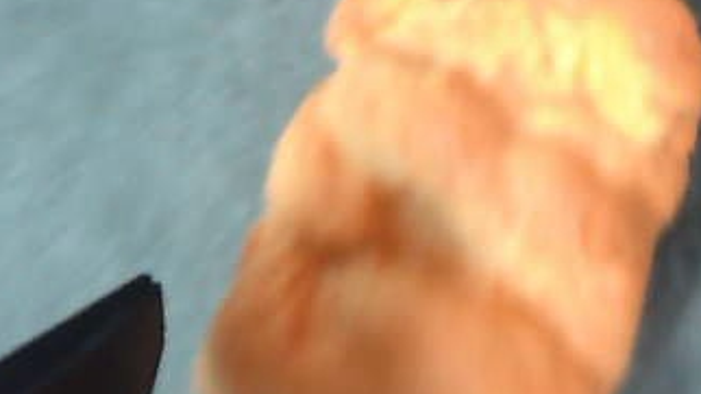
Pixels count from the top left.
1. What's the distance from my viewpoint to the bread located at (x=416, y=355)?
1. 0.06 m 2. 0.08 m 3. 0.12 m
3. 0.12 m
